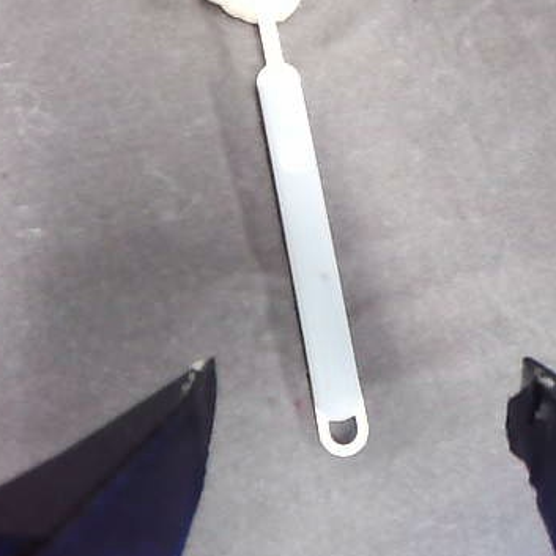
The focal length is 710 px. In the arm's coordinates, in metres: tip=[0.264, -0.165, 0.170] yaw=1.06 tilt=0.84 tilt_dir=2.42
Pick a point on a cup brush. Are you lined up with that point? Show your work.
Cup brush: pixel (301, 192)
Going straight down, the gripper lands at: (273, 508)
Gap right in the picture ~ 0.001 m
Gap up in the picture ~ 0.120 m
Picture right, in the arm's axes = (cos(yaw), sin(yaw)) = (cos(1.06), sin(1.06)) = (0.489, 0.872)
Picture up, in the arm's axes = (-sin(yaw), cos(yaw)) = (-0.872, 0.489)
Move = gap right * picture right + gap up * picture up = 0.001 * (0.489, 0.872) + 0.120 * (-0.872, 0.489) = (-0.104, 0.060) m
New position = tip + move = (0.264, -0.165) + (-0.104, 0.060) = (0.160, -0.105) m
Length of the move = sqrt((-0.104)**2 + 0.060**2) = 0.120 m
Lined up (within 0.02 m)? 0.120 >= 0.02, so no
